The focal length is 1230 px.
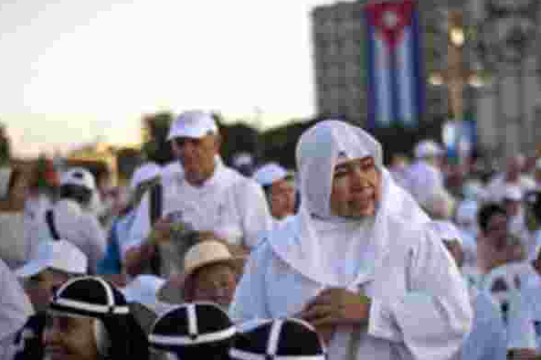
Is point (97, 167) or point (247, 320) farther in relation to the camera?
point (97, 167)

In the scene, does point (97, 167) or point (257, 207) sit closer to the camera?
point (257, 207)

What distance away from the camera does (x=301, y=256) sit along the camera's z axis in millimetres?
4085

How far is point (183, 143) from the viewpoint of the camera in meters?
6.94

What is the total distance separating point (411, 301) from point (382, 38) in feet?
168

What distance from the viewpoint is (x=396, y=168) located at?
22.2 metres

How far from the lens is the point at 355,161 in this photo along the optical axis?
3.98 m

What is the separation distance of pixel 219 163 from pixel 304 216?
10.2ft

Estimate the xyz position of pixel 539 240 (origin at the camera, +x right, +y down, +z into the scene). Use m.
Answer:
(1.47, 0.33, 6.64)

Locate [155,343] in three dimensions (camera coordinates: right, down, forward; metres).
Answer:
(-0.32, 0.46, 3.45)

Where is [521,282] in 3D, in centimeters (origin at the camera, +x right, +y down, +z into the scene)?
(178, 73, 862)

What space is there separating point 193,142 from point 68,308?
3.00 m

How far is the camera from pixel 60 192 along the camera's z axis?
10.5m

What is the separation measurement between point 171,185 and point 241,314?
3042 mm

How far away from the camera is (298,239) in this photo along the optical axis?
4.11 metres

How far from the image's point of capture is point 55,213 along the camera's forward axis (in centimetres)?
893

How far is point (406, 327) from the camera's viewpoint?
12.9ft

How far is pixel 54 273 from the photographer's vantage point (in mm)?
6526

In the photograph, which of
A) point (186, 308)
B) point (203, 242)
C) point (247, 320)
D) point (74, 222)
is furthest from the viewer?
point (74, 222)

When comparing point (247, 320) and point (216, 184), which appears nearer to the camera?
point (247, 320)

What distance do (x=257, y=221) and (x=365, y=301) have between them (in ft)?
10.1

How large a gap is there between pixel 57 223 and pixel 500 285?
3.27 metres

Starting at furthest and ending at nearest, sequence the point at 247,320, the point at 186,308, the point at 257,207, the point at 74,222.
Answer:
the point at 74,222, the point at 257,207, the point at 247,320, the point at 186,308
